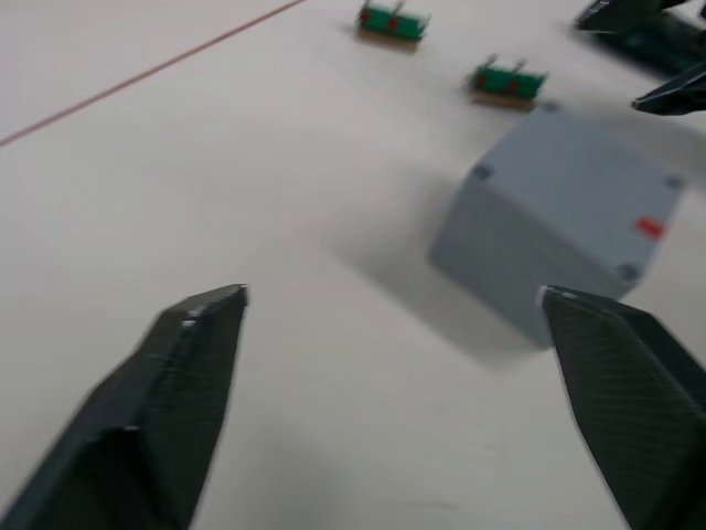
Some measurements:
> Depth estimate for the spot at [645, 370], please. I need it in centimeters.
6.5
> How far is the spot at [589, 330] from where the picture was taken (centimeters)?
8.0
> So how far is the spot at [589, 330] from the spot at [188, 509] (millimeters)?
76
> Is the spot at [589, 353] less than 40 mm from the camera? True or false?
false
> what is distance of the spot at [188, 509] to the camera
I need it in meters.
0.067
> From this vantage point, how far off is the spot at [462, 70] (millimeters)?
303
